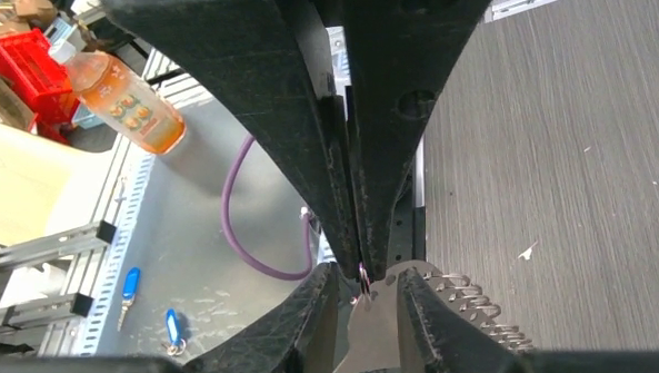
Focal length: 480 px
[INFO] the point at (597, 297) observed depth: 0.38 m
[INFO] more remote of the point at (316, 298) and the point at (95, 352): the point at (95, 352)
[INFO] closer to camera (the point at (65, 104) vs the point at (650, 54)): the point at (650, 54)
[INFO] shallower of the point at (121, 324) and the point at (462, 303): the point at (462, 303)
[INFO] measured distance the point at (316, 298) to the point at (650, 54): 0.51 m
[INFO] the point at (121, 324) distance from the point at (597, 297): 0.58 m
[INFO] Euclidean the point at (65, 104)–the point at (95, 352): 2.57 m
